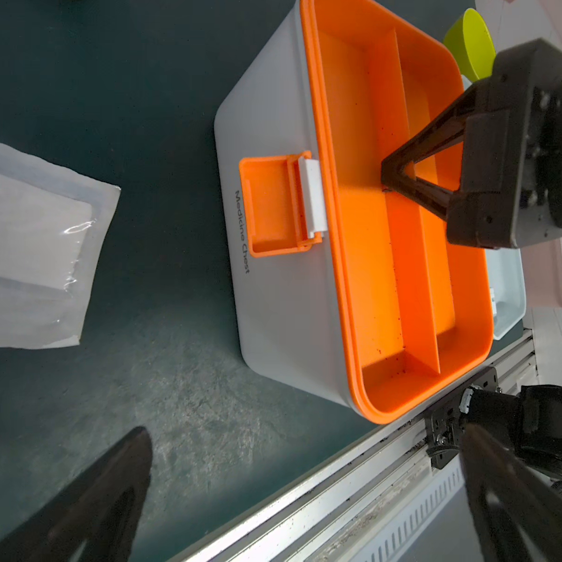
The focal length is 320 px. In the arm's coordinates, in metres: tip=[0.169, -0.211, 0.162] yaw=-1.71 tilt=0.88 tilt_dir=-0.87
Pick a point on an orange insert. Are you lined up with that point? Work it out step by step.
Orange insert: at (270, 176)
Spot straight below the gripper: (165, 379)
Offset right in the image ~ 0.010 m
Offset up in the image ~ 0.098 m
Image right, in the arm's axes = (cos(yaw), sin(yaw)) = (cos(-1.71), sin(-1.71)) = (-0.139, -0.990)
Image up, in the arm's axes = (-sin(yaw), cos(yaw)) = (0.990, -0.139)
Move = offset right * image right + offset up * image up = 0.010 * (-0.139, -0.990) + 0.098 * (0.990, -0.139) = (0.096, -0.024) m
New position = tip + move = (0.169, -0.211) + (0.096, -0.024) = (0.265, -0.235) m
Length of the move = sqrt(0.096**2 + (-0.024)**2) = 0.099 m
Lined up (within 0.02 m)? 0.099 >= 0.02, so no
